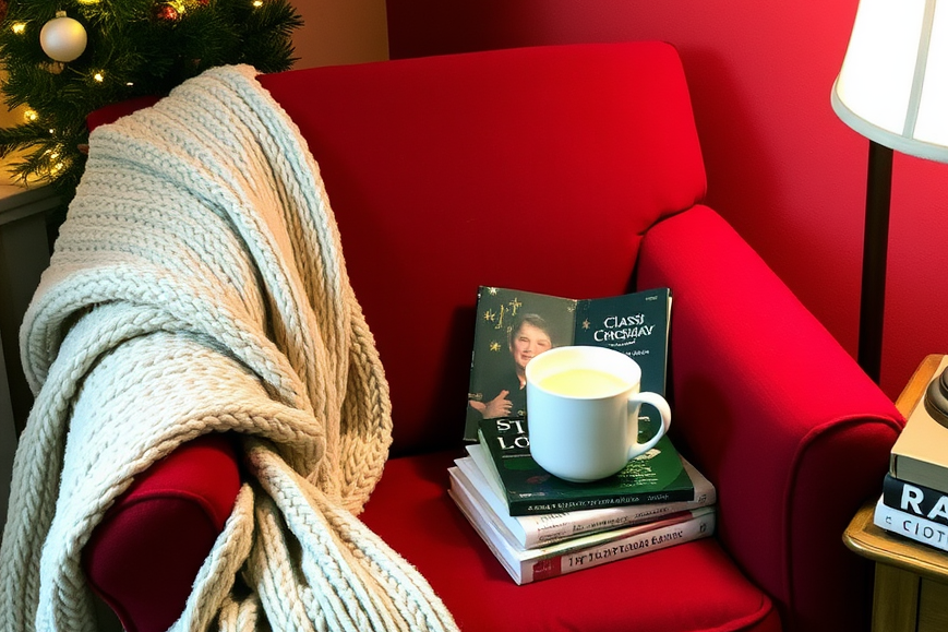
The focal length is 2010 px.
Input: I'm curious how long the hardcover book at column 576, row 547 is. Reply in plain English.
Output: That's around 24 centimetres.
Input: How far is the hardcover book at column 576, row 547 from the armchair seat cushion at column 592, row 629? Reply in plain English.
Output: I'd say 10 centimetres.
